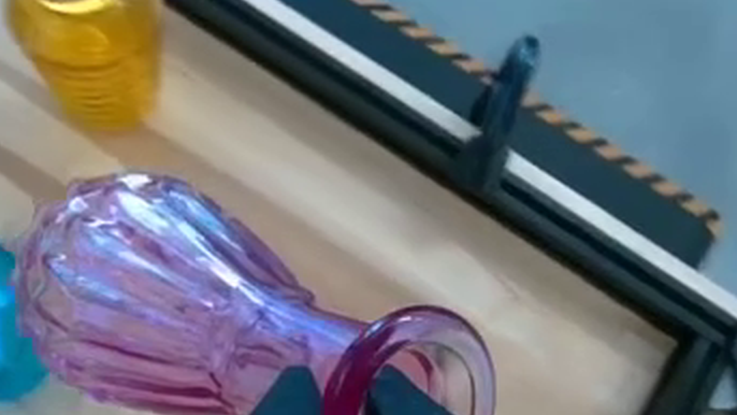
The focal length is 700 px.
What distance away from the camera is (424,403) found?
0.090 meters

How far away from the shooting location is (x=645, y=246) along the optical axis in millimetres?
406

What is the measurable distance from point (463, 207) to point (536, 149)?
1.064 metres

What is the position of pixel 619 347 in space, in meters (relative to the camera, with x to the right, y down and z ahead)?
(0.133, 0.076, 0.391)

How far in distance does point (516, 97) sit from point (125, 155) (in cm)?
21.2

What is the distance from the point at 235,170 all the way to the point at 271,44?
3.04 inches

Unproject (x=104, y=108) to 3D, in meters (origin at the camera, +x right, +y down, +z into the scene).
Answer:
(-0.138, -0.052, 0.357)

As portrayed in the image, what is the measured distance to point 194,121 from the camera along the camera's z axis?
0.397 metres

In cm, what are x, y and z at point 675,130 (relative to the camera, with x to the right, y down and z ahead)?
(60.6, -14.9, 152.4)

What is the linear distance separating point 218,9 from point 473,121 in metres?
0.163

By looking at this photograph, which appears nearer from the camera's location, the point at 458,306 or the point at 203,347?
the point at 203,347

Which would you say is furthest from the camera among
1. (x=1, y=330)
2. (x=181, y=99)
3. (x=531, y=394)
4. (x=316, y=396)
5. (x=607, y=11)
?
(x=607, y=11)

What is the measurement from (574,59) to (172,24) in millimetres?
1256

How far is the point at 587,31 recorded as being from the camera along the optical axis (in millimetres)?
1576

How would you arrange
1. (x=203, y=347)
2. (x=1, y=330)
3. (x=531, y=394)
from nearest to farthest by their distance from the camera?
1. (x=203, y=347)
2. (x=1, y=330)
3. (x=531, y=394)

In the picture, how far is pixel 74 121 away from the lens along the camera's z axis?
382mm

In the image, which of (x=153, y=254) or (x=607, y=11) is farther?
(x=607, y=11)

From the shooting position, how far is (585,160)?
1.441 m

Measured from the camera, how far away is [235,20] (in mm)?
411

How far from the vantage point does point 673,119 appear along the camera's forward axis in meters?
1.532

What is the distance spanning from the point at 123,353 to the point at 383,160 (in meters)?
0.283

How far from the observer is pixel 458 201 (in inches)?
16.05
